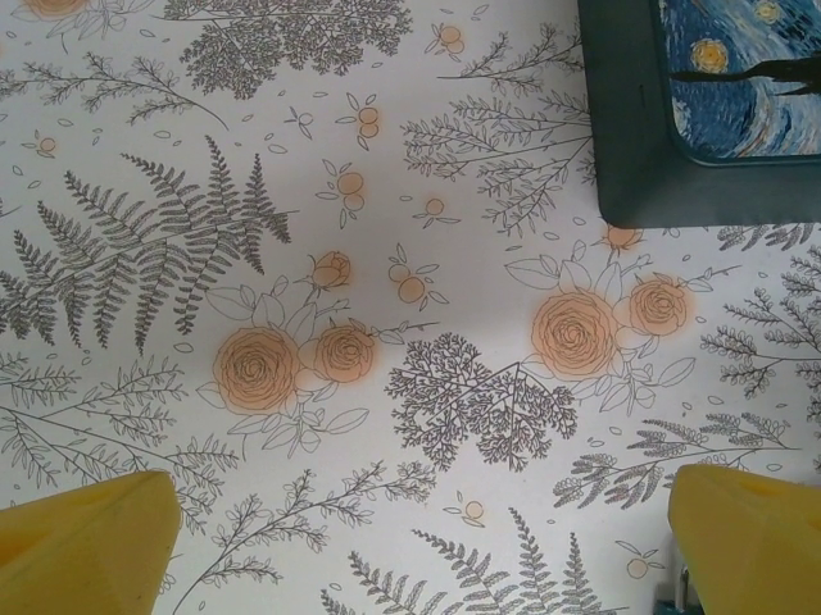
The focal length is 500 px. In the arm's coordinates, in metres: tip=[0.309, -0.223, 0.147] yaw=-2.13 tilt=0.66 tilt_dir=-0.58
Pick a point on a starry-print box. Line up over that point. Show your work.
Starry-print box: at (706, 86)
Spot straight below the gripper: (419, 445)
Gap right in the image ≈ 0.099 m
Gap up in the image ≈ 0.121 m
Image right, in the arm's axes = (cos(yaw), sin(yaw)) = (cos(-2.13), sin(-2.13)) = (-0.531, -0.848)
Image up, in the arm's axes = (-sin(yaw), cos(yaw)) = (0.848, -0.531)
Move = gap right * image right + gap up * image up = 0.099 * (-0.531, -0.848) + 0.121 * (0.848, -0.531) = (0.050, -0.148) m
Target = tip + move = (0.309, -0.223) + (0.050, -0.148) = (0.359, -0.371) m
Distance to move = sqrt(0.050^2 + (-0.148)^2) = 0.156 m
Lined up to begin with (within 0.02 m)? 0.156 >= 0.02, so no
